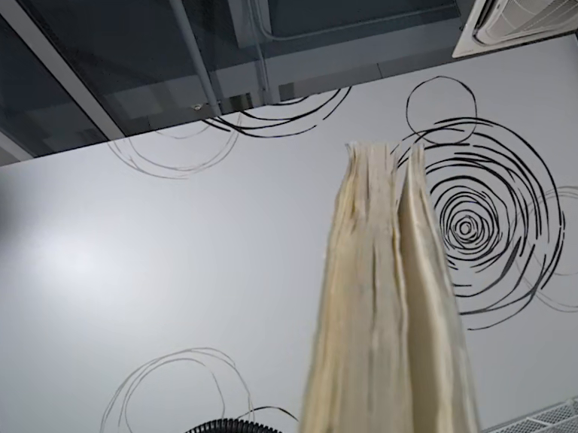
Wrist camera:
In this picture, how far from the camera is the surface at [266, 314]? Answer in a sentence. The depth of the surface at [266, 314] is 73.2 cm.
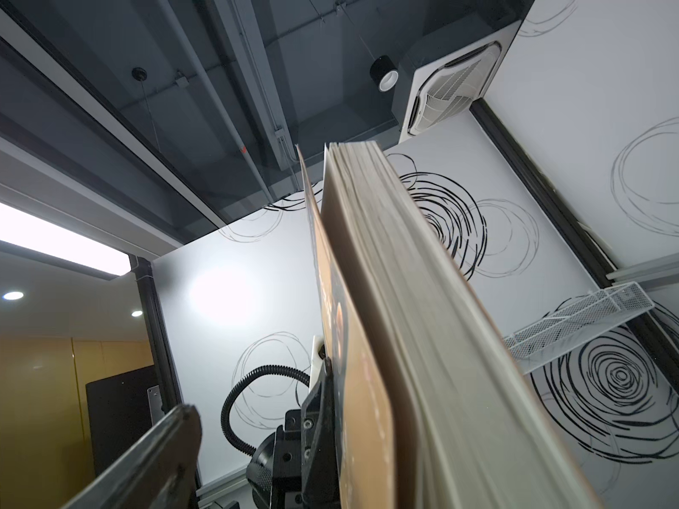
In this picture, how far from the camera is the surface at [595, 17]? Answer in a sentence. The depth of the surface at [595, 17] is 53.0 cm.
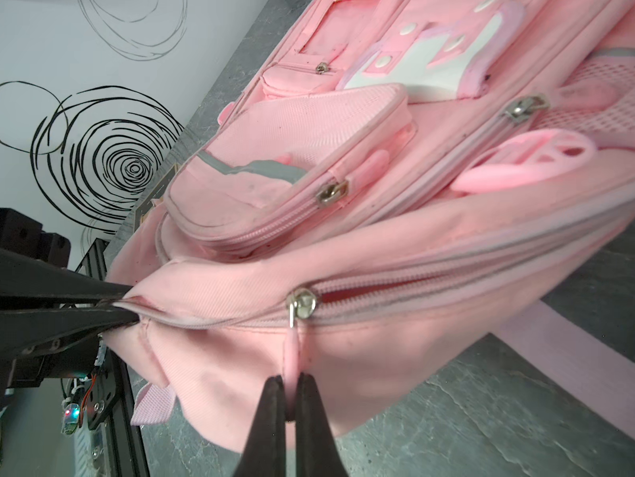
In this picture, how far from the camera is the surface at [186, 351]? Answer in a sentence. The depth of the surface at [186, 351] is 11.6 cm.
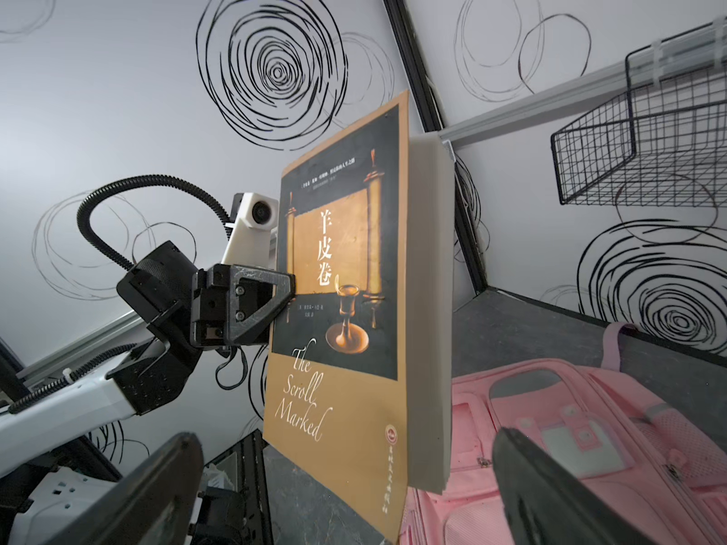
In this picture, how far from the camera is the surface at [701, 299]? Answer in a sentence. The depth of the surface at [701, 299] is 51.2 cm.
